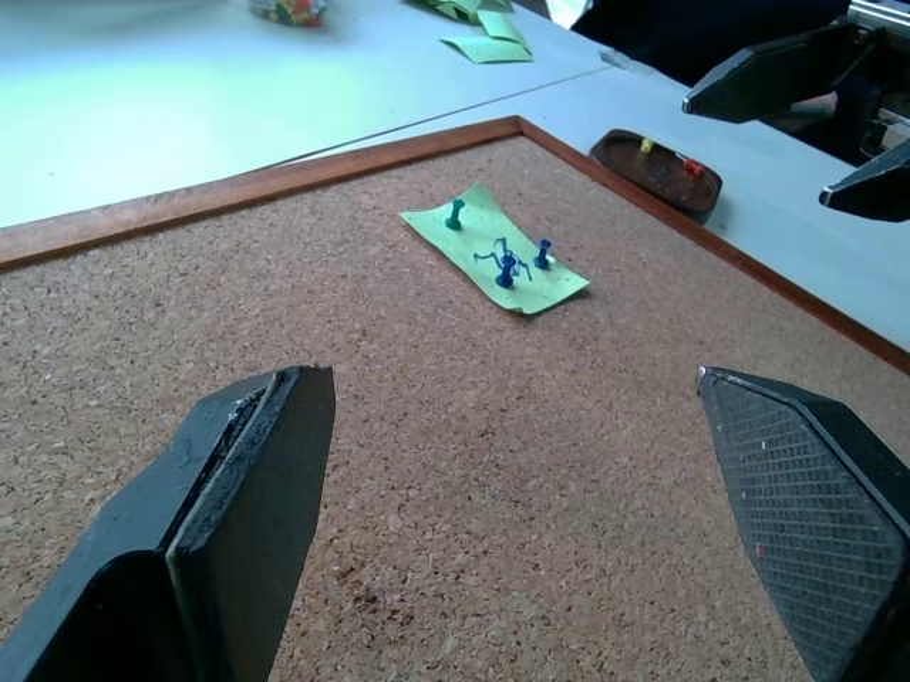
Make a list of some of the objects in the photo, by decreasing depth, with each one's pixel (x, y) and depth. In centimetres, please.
- green paper note: [496, 24], 55.3 cm
- green paper note: [479, 50], 50.2 cm
- brown wooden tray: [688, 186], 38.0 cm
- green paper note: [535, 290], 24.6 cm
- blue push pin: [505, 279], 23.8 cm
- cork board: [506, 496], 16.7 cm

